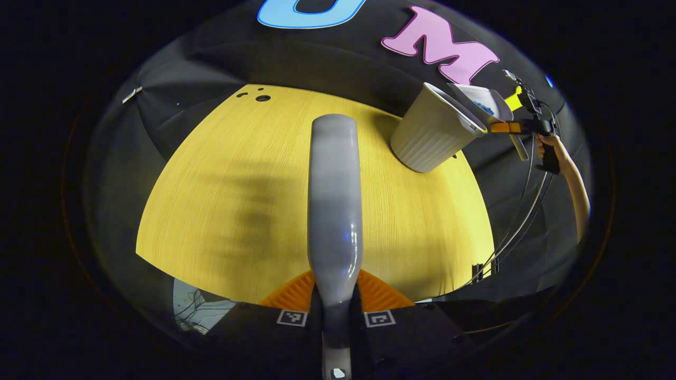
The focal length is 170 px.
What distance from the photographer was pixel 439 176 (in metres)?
0.392

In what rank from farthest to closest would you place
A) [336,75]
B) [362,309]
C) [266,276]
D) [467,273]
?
1. [336,75]
2. [467,273]
3. [266,276]
4. [362,309]

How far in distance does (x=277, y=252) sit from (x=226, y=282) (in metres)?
0.095

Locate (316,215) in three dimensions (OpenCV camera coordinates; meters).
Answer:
(-0.012, 0.016, 0.100)

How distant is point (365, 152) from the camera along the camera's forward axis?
350 mm

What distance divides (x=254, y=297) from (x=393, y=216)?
27.0cm

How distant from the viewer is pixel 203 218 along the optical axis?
0.195 m

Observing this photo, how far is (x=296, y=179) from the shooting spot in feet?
0.904

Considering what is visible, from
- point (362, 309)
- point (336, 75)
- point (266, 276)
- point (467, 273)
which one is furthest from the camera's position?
point (336, 75)

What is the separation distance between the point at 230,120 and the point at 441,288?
2.012 ft

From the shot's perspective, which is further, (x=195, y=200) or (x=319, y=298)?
(x=195, y=200)

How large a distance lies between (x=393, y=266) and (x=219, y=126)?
463 millimetres

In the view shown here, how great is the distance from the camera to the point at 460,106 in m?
0.286

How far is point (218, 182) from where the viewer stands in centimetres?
23.0

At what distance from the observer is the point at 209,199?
21.2 centimetres

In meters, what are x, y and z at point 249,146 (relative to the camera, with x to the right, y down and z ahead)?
(-0.166, -0.098, 0.278)

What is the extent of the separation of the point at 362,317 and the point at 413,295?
235mm

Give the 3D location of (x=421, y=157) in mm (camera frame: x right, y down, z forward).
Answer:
(187, -88, 331)

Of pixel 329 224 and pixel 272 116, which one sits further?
pixel 272 116

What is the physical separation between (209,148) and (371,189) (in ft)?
1.077

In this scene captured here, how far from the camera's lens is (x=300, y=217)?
0.810ft

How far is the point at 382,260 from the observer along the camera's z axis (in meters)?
0.240

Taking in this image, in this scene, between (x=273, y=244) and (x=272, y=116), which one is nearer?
(x=273, y=244)
